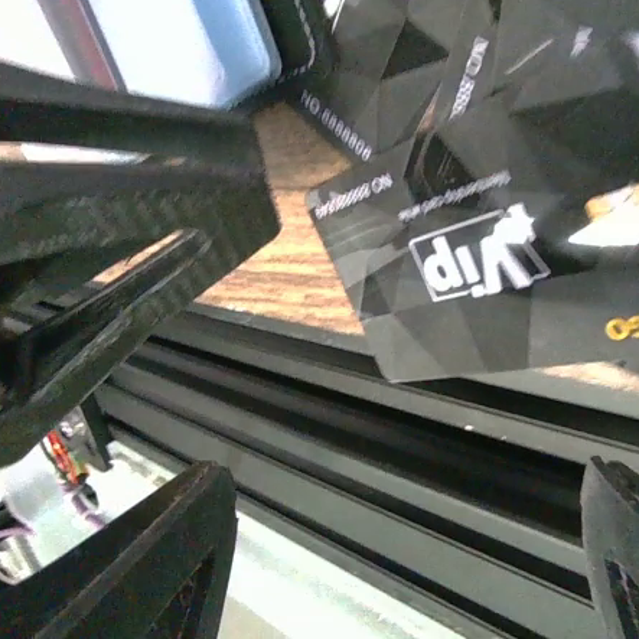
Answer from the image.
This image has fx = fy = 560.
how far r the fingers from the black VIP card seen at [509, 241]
2.0 inches.
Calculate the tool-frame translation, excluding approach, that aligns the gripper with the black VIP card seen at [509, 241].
0.8 inches to the right, 1.3 inches up.
